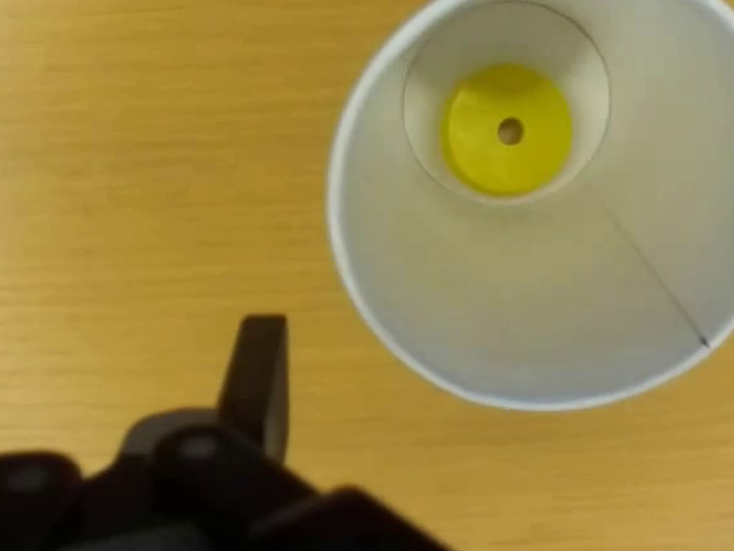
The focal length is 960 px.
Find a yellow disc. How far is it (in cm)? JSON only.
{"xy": [511, 167], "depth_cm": 28.2}
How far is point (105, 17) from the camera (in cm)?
28.3
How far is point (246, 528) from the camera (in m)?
0.096
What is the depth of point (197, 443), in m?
0.114
